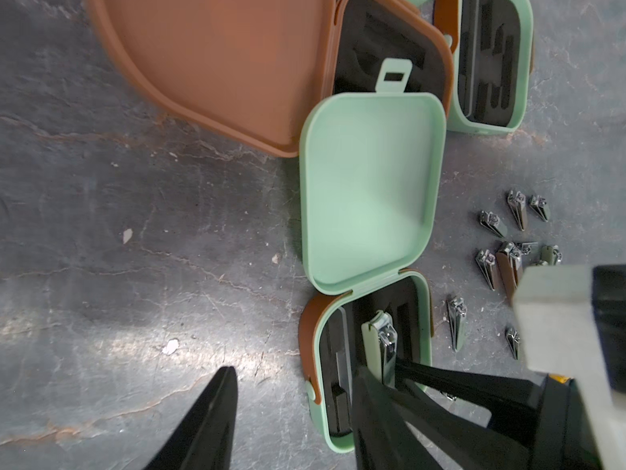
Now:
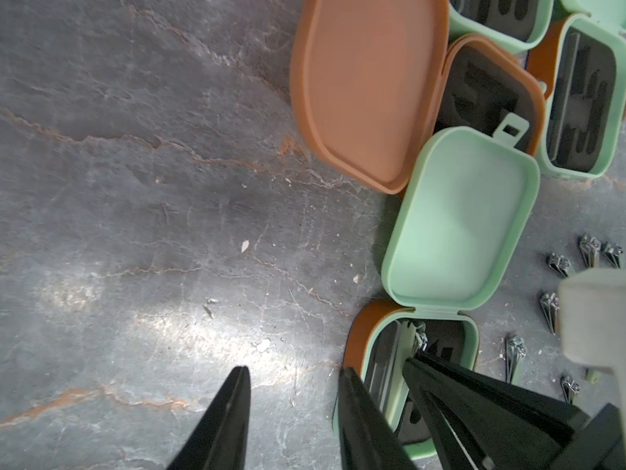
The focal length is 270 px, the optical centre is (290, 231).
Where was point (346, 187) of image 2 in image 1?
[248, 158]
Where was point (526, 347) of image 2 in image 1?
[467, 306]
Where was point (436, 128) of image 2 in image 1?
[339, 87]
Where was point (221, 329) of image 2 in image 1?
[110, 336]
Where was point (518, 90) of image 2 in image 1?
[423, 43]
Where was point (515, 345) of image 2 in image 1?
[456, 305]
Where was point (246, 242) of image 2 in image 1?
[129, 230]
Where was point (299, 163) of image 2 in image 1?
[184, 134]
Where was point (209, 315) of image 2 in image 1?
[91, 322]
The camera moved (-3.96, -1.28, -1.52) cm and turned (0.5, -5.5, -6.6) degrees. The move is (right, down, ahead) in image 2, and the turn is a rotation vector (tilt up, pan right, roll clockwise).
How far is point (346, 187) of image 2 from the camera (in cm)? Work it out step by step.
Same point in image 1: (248, 158)
Lens distortion: small
With the camera's turn undone = (248, 158) rotated by (-0.5, 5.5, 6.6) degrees = (283, 158)
Parallax in x = 283 − 346 = -63 px
Pixels from centre = 283 − 290 = -7 px
Depth = (focal length × move right − pixels from centre × move ahead) / parallax = (270 × (-3.96) − (-7) × (-1.52)) / (-63) = (-1069.2 − 10.64) / (-63) = -1079.84 / (-63) = 17.1 cm
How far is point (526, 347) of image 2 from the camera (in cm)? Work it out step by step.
Same point in image 1: (467, 306)
Lens distortion: small, but non-square pixels can throw off triangulation
Estimated depth ≈ 26.3 cm
